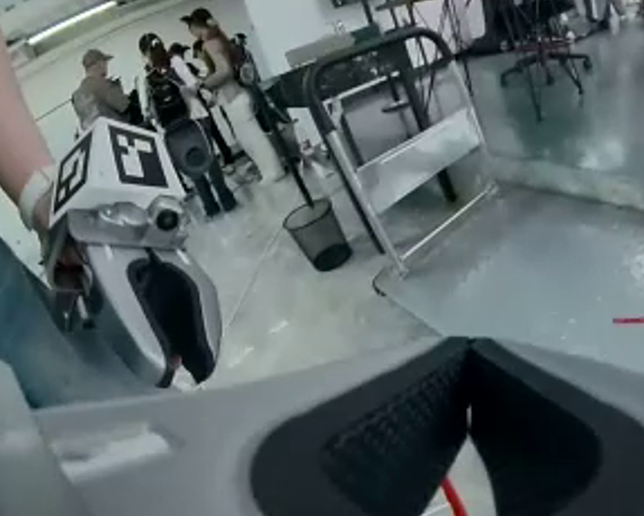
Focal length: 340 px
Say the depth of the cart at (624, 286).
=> 0.58 meters.
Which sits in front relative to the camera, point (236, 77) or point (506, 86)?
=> Point (506, 86).
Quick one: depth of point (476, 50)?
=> 3.38 meters.
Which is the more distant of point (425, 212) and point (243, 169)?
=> Point (243, 169).
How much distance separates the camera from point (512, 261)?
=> 0.85 meters.
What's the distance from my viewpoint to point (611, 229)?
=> 0.70 meters.
